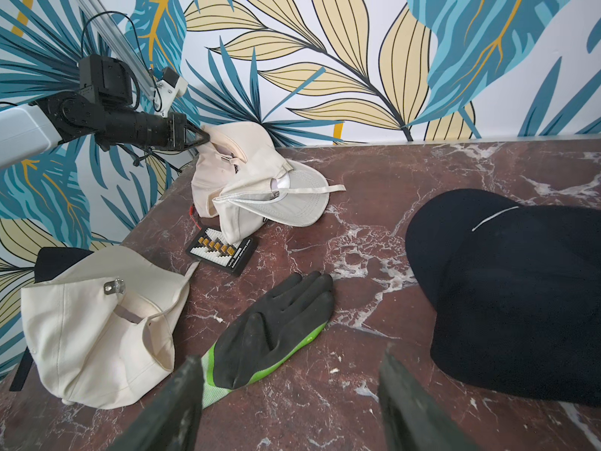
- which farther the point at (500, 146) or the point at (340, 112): The point at (340, 112).
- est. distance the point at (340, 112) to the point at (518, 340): 47 cm.
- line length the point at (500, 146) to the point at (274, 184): 39 cm.
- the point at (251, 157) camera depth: 57 cm.
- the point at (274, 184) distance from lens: 51 cm.
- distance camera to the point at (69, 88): 56 cm.
